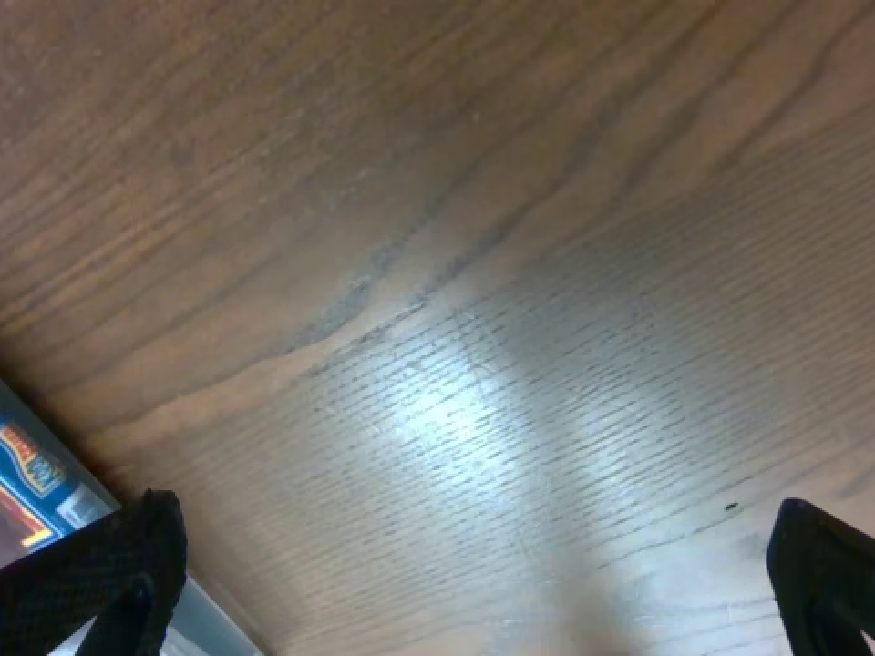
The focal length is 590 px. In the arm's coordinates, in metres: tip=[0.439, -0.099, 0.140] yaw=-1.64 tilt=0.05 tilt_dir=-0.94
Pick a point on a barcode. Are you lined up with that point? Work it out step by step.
Barcode: at (82, 509)
Spot straight below the gripper: (464, 266)
Offset right in the image: about -0.169 m
Offset up in the image: about -0.107 m
Image right, in the arm's axes = (cos(yaw), sin(yaw)) = (cos(-1.64), sin(-1.64)) = (-0.069, -0.998)
Image up, in the arm's axes = (-sin(yaw), cos(yaw)) = (0.998, -0.069)
Move = offset right * image right + offset up * image up = -0.169 * (-0.069, -0.998) + (-0.107) * (0.998, -0.069) = (-0.095, 0.176) m
Target = tip + move = (0.439, -0.099) + (-0.095, 0.176) = (0.344, 0.077) m
Distance to move = sqrt((-0.095)^2 + 0.176^2) = 0.200 m
Lined up (within 0.02 m)? 0.200 >= 0.02, so no
